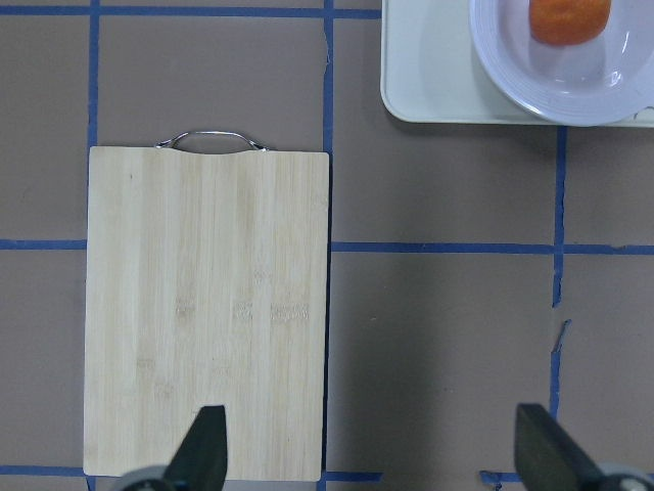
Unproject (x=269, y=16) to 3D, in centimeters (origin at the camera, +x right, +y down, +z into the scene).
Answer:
(-6.4, -23.2, 48.2)

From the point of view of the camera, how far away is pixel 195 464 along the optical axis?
0.379 ft

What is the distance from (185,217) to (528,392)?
396 millimetres

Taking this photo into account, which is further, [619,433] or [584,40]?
[619,433]

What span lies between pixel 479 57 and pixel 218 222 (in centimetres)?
30.1

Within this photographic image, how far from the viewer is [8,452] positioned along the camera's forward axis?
19.26 inches

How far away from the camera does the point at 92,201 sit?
0.478m

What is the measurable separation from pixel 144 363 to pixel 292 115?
0.968ft

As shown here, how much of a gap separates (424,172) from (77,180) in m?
0.356

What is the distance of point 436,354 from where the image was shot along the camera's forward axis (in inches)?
19.28

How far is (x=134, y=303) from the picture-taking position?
48.0cm

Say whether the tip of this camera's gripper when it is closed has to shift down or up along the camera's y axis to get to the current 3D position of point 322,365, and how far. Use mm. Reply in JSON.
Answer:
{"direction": "down", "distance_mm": 65}

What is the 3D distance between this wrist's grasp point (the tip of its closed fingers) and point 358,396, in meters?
0.345

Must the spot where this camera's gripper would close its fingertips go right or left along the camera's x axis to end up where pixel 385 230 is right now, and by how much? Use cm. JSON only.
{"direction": "right", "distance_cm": 4.4}

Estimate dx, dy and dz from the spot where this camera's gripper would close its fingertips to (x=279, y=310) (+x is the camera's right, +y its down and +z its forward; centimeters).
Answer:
(-6.5, 0.9, 32.1)

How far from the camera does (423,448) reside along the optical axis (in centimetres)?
49.2

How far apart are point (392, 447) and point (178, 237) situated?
309mm

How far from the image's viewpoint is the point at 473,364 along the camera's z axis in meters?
0.489

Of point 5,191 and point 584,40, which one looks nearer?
point 584,40

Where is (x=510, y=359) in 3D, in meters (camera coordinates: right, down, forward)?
(0.185, 0.119, 0.489)

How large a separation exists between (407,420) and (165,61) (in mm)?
446

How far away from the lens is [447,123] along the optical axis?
0.486 meters

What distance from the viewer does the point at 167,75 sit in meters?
0.482

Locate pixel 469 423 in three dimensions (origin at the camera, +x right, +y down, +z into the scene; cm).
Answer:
(14.3, 18.6, 49.1)
